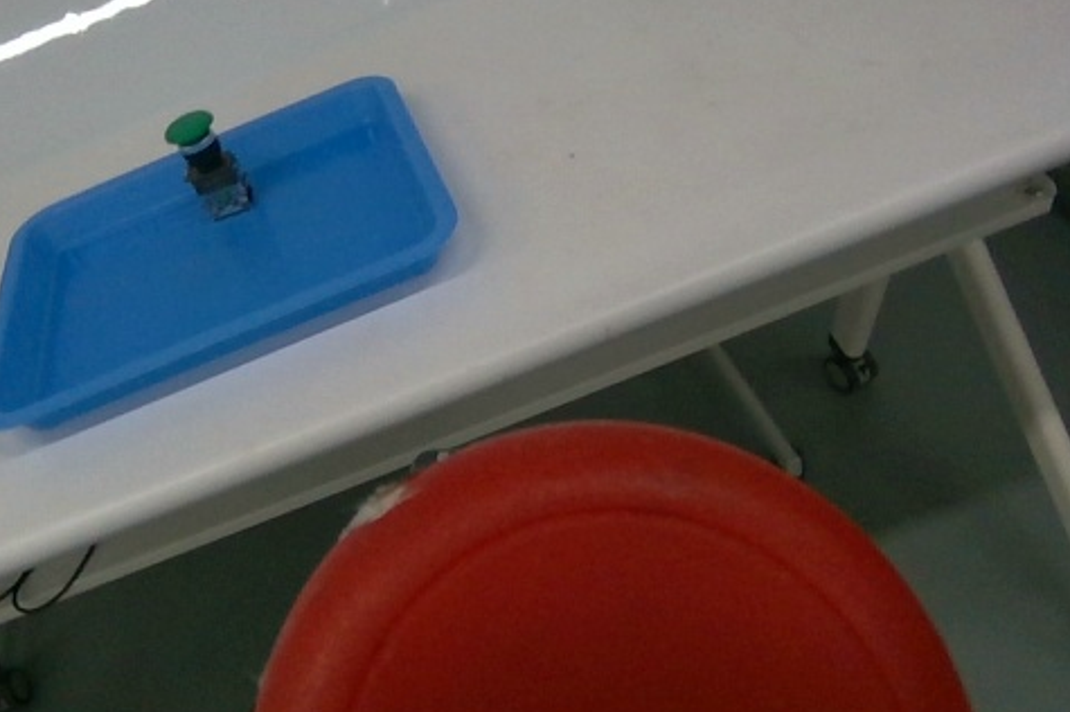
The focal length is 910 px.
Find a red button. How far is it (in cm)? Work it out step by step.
Location: (611, 636)
Opposite edges: (280, 636), (940, 636)
Size in the image = 940 - 280 = 660 px
Physical size ≈ 5.5 cm
Depth = focal length × physical size / size in the image = 910 × 5.5 / 660 = 7.6 cm
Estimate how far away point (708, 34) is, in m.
0.68
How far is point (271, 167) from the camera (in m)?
0.72
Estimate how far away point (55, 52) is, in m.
0.85
